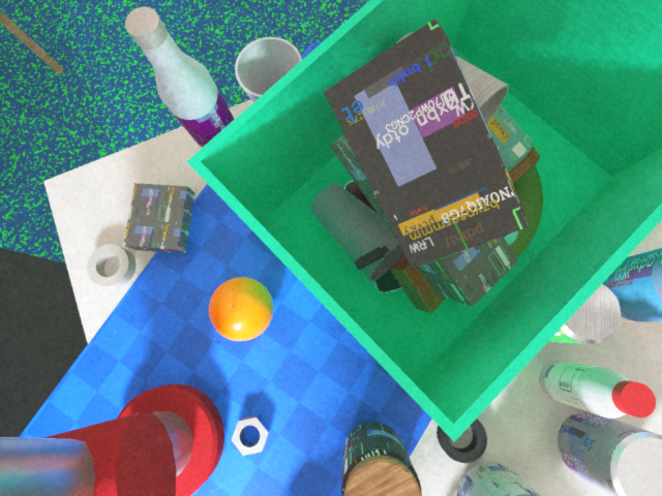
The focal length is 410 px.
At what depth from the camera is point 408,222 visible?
332 millimetres

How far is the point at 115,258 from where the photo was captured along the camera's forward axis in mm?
560

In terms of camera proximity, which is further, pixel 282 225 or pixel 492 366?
pixel 282 225

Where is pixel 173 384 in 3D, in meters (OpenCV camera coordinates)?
(-0.195, 0.169, 0.508)

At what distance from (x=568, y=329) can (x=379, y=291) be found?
0.705 ft

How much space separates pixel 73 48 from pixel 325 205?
5.343 feet

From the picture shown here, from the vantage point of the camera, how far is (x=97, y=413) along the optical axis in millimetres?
519

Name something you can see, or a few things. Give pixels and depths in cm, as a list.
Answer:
- plug (370, 257): 44.1 cm
- cup (356, 228): 46.7 cm

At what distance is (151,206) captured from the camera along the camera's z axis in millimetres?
543

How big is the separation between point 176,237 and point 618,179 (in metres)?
0.560

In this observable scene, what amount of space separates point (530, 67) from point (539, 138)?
0.314ft

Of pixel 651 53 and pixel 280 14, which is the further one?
pixel 280 14

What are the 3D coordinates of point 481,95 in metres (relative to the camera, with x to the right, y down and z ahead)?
(0.139, -0.141, 0.379)

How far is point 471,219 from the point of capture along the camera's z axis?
12.35 inches

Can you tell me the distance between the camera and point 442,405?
346mm

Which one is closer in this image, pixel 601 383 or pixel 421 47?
pixel 421 47

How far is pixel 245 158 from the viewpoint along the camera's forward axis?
15.53 inches

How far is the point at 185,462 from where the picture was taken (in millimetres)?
457
